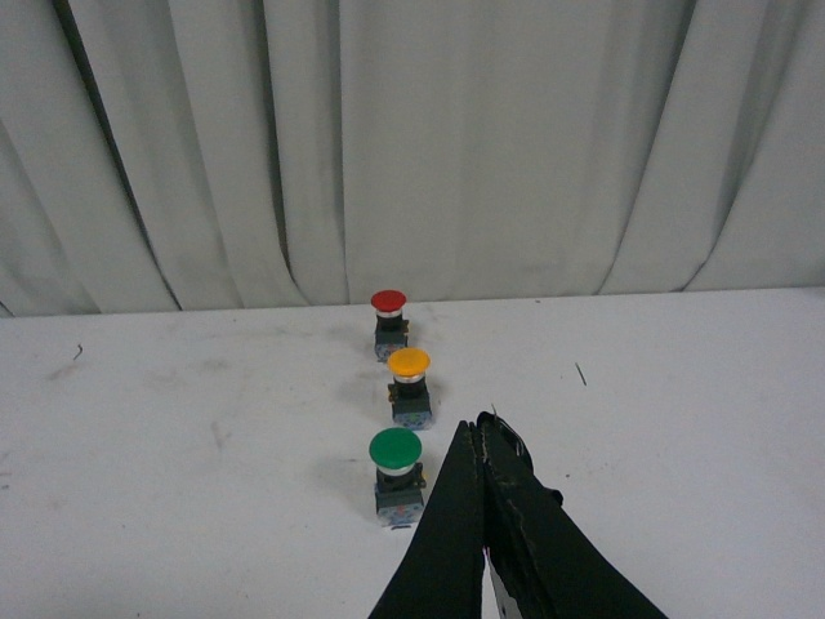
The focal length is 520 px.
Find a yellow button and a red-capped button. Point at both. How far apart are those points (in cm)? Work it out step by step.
Yellow button: at (407, 361), depth ≈ 46.2 cm
Red-capped button: at (384, 299), depth ≈ 55.0 cm
Gap across the image ≈ 6.4 cm
Depth gap = 55.0 - 46.2 = 8.8 cm
Distance = √(gap across the image² + depth gap²) = √(6.4² + 8.8²) = 10.9 cm
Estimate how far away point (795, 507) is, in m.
0.41
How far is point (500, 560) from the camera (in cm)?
7.9
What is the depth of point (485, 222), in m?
0.61
